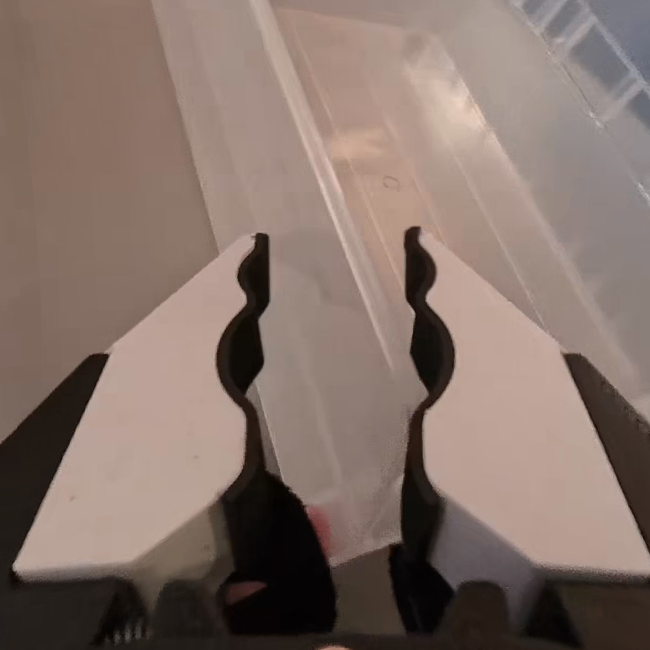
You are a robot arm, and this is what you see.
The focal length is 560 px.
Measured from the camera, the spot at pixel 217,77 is 18.0 cm away.
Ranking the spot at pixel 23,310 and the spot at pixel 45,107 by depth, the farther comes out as the spot at pixel 45,107.
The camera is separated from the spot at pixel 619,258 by 25.8 cm.
